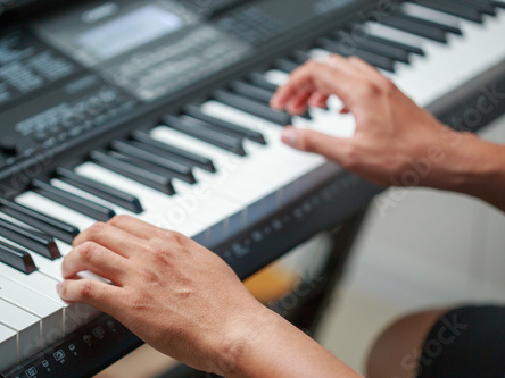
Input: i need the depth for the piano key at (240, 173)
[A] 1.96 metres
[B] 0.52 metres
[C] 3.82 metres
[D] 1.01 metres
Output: D
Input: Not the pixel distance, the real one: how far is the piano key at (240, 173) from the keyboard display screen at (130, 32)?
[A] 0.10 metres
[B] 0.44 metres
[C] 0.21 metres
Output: C
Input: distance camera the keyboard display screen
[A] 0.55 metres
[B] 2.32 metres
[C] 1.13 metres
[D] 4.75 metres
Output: C
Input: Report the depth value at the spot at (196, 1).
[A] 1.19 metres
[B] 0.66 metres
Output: A
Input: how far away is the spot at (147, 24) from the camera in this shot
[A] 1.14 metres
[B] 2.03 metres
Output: A
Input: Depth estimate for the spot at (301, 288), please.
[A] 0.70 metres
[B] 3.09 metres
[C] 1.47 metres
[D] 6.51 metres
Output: C
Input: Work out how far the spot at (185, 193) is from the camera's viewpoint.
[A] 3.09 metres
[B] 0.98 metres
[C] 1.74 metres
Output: B
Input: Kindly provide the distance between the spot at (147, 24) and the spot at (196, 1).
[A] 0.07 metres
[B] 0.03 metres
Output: A
